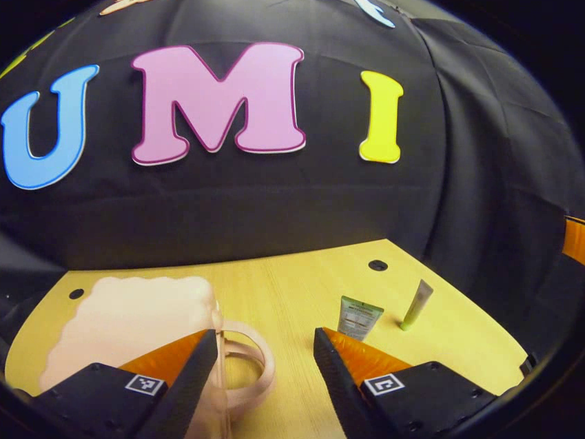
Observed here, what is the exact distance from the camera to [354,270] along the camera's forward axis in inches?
22.75

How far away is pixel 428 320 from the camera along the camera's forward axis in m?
0.374

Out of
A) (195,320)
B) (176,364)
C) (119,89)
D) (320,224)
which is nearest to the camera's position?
(176,364)

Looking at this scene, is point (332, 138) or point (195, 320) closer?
point (195, 320)

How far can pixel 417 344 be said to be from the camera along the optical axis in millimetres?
318

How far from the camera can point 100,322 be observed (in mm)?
165

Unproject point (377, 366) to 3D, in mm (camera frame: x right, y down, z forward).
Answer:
(45, 80, 80)

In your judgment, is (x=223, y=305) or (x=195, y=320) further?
(x=223, y=305)

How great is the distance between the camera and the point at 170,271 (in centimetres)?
53.3

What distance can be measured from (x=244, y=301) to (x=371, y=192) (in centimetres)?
47.2

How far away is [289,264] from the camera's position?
0.597 m

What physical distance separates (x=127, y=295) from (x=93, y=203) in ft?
1.016

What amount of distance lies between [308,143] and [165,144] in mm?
315

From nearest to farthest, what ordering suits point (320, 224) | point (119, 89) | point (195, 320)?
point (195, 320), point (119, 89), point (320, 224)

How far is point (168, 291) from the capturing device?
260 mm

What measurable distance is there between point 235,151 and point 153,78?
0.875 feet

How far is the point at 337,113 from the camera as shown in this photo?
477 millimetres

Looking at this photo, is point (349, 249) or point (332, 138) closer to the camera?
point (332, 138)

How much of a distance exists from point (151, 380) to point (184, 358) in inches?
1.30

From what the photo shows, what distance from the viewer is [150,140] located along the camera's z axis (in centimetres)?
35.0

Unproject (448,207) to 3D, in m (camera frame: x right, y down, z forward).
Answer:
(0.621, -0.062, 0.712)

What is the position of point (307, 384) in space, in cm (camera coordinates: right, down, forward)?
(3.5, 29.4, 25.6)

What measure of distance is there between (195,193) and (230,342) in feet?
1.161
